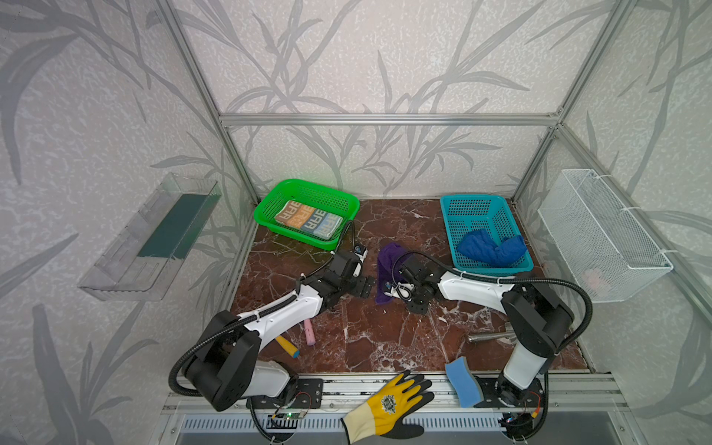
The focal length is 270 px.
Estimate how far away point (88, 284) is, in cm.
54.4
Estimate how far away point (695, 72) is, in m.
0.584
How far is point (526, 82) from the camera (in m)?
0.897
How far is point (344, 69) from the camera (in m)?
0.864
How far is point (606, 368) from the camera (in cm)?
80.3
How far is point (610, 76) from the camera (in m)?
0.787
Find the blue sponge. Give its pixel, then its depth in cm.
(467, 386), 71.9 cm
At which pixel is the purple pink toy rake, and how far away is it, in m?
(311, 340), 0.832 m
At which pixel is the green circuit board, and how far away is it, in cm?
(276, 421), 73.5 cm
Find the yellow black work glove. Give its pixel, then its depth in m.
(385, 415), 0.700 m
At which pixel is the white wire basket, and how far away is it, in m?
(612, 247), 0.634 m
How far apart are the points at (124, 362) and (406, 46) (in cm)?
109.6
